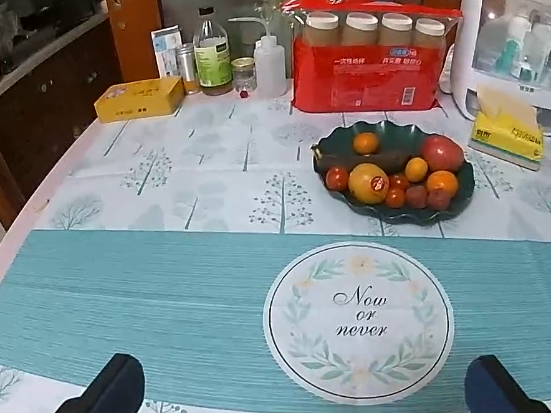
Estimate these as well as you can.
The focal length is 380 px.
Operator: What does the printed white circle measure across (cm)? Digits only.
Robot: 20.6
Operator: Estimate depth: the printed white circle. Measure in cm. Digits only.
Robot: 39.5
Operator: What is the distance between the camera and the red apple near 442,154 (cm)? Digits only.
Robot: 51.4
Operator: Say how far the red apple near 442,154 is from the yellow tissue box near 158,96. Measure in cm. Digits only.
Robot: 55.5
